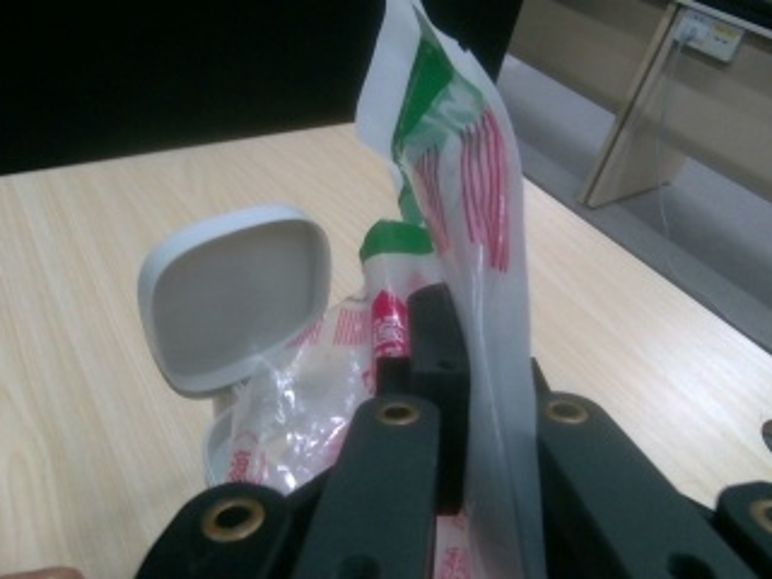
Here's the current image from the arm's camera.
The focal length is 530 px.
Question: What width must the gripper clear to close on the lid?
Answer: Best guess: 7.5 cm.

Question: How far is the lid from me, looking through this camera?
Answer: Estimated at 19.7 cm.

